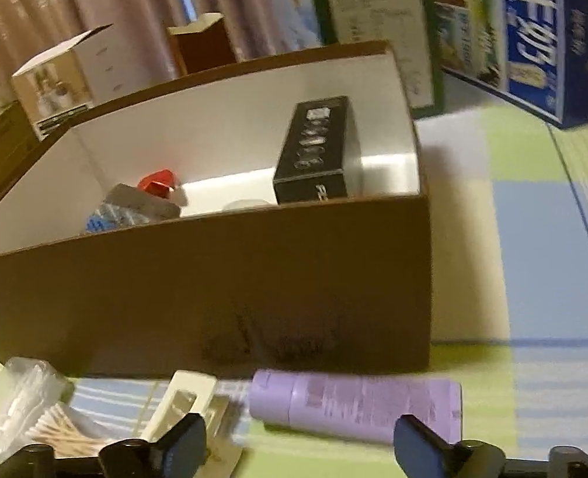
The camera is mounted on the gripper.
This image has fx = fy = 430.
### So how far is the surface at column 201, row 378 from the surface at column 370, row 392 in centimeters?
9.3 cm

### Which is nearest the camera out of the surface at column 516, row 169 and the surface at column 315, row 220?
The surface at column 315, row 220

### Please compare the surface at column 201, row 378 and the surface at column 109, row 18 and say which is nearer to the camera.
The surface at column 201, row 378

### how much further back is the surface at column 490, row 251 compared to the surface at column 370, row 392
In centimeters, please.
7.9 cm

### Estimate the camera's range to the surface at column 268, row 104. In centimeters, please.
39.2 cm

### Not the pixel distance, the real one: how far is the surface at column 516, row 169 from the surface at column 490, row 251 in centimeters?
11.9 cm

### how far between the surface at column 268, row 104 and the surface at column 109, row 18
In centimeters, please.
134.6 cm

